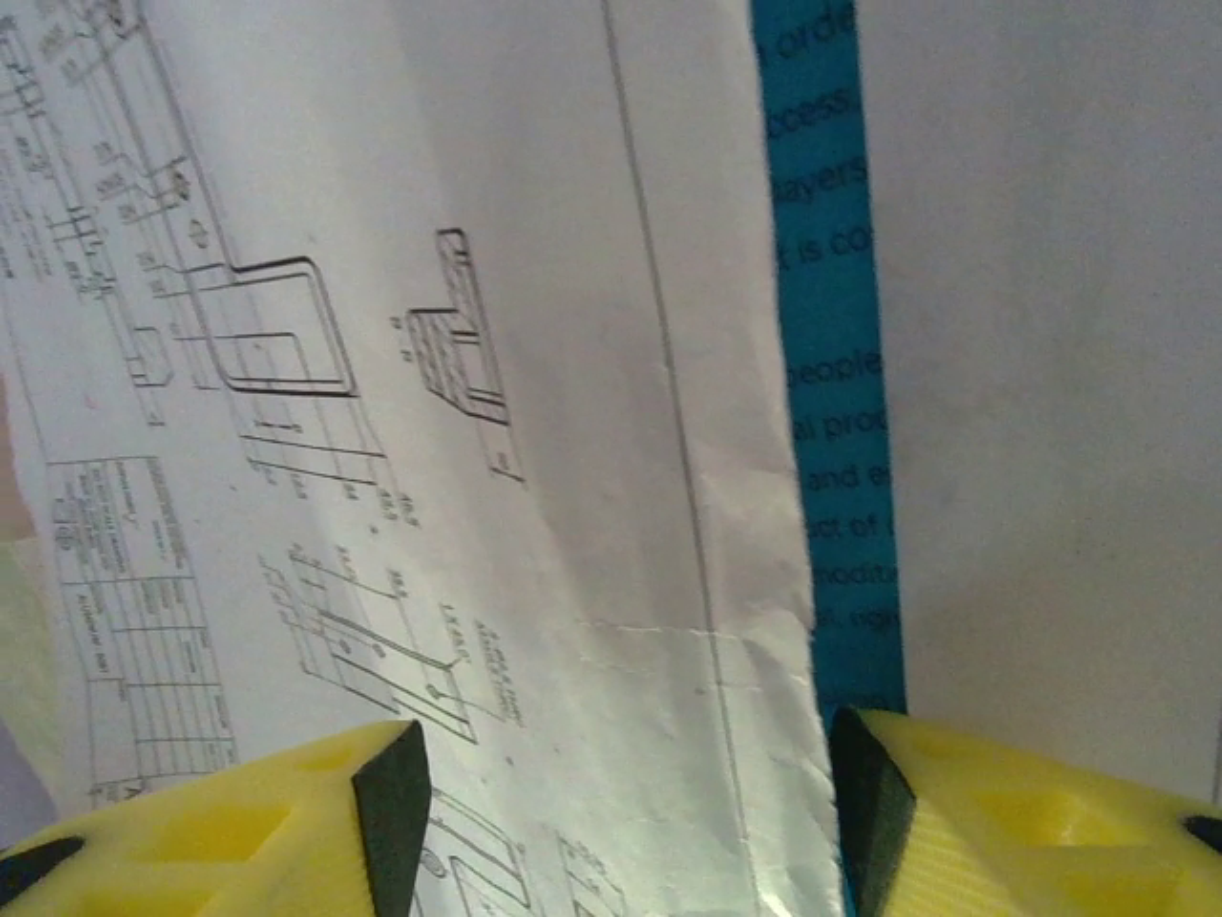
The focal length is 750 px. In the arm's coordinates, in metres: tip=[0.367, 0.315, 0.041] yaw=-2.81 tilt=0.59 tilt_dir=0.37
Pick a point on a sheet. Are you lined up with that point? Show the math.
Sheet: pixel (392, 354)
Going straight down, the gripper lands at: (704, 660)
Gap right in the picture ≈ -0.054 m
Gap up in the picture ≈ 0.039 m
Picture right, in the arm's axes = (cos(yaw), sin(yaw)) = (cos(-2.81), sin(-2.81)) = (-0.946, -0.326)
Picture up, in the arm's axes = (-sin(yaw), cos(yaw)) = (0.326, -0.946)
Move = gap right × picture right + gap up × picture up = -0.054 × (-0.946, -0.326) + 0.039 × (0.326, -0.946) = (0.064, -0.019) m
Goal = tip + move = (0.367, 0.315) + (0.064, -0.019) = (0.431, 0.296) m
Length of the move = √(0.064² + (-0.019)²) = 0.067 m
Lined up (within 0.02 m)? 0.067 ≥ 0.02, so no
